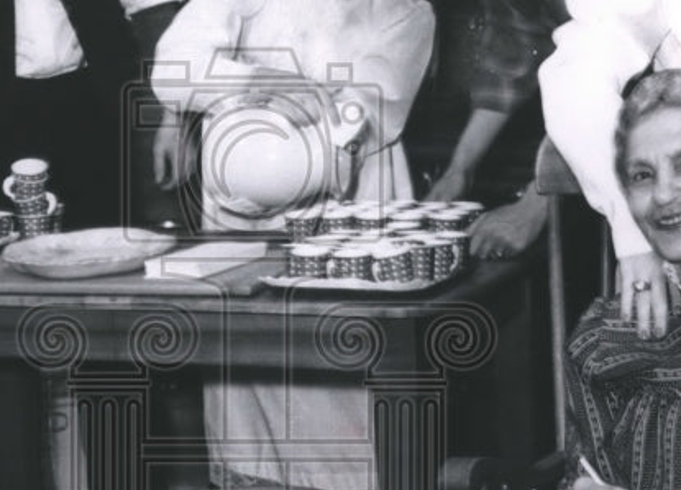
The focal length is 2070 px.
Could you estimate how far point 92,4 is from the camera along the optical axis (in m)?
3.92

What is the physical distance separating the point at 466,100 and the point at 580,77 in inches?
13.1

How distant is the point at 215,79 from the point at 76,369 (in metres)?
0.69

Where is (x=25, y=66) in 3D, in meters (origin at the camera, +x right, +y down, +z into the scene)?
(-0.60, -0.34, 3.94)

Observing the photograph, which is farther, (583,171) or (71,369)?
(71,369)

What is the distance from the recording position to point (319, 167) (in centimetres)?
381

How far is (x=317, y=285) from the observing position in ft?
11.0

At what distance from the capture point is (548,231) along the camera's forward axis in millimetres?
3605

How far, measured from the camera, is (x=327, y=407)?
4112mm

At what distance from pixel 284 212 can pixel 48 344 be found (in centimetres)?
56

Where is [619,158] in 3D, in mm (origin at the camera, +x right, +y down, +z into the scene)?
(447, -140, 3345)

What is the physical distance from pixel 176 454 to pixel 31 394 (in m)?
0.31

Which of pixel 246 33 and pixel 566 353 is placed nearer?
pixel 566 353

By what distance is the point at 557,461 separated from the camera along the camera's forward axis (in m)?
3.24

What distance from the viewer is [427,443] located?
362cm

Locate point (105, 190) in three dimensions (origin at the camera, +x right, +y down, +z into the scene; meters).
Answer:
(-0.44, -0.10, 3.91)

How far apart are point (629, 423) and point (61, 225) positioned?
1242 mm

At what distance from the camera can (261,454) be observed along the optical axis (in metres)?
4.12

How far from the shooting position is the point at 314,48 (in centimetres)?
384

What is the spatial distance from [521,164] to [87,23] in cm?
87
